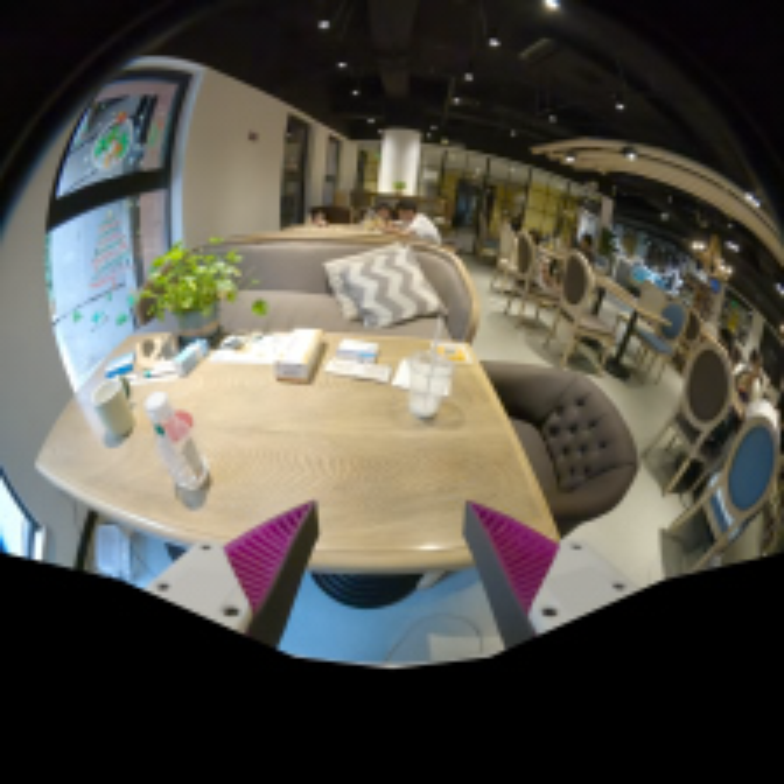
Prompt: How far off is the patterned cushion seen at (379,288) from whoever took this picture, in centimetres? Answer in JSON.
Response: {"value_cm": 138.2}

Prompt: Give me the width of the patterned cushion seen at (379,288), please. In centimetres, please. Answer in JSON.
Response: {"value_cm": 43.3}

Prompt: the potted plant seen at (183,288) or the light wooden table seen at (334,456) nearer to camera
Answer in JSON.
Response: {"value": "light wooden table"}

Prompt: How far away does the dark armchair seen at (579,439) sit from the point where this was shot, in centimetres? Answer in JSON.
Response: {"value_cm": 81.3}

